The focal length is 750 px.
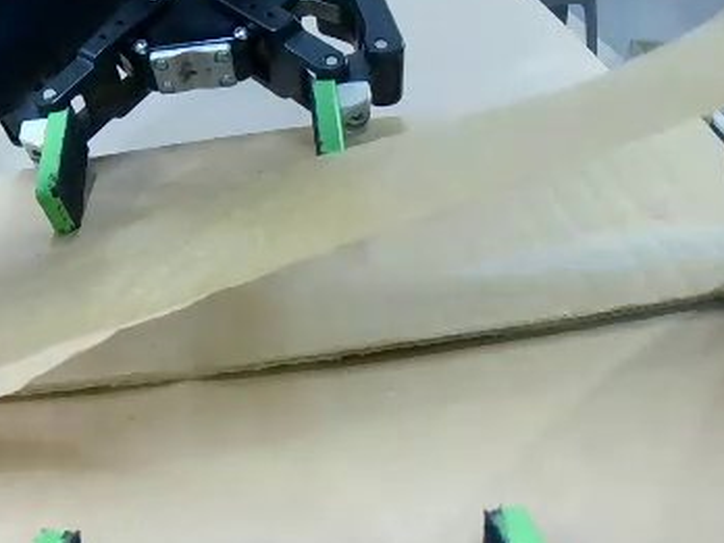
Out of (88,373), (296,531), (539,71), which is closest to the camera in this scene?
(296,531)

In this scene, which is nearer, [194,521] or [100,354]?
[194,521]

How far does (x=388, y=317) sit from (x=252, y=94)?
1.171ft

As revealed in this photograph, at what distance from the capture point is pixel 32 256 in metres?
0.238

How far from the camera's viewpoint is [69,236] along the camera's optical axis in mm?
244

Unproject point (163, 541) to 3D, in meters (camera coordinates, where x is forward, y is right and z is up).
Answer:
(0.160, -0.044, -0.062)

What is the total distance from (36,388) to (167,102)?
0.371 meters

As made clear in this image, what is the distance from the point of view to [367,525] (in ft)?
0.536

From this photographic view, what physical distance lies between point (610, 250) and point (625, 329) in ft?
0.104

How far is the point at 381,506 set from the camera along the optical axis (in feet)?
0.550

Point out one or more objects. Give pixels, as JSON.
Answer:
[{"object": "tape", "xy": [311, 221]}]

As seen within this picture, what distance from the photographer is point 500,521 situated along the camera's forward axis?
0.128 metres

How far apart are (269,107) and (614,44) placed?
7.374ft

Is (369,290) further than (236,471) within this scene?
Yes

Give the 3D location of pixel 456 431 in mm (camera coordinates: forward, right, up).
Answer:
(184, 24, -39)

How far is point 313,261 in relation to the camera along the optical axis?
22.8cm

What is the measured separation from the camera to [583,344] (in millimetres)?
204

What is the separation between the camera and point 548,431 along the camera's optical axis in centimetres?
18.3
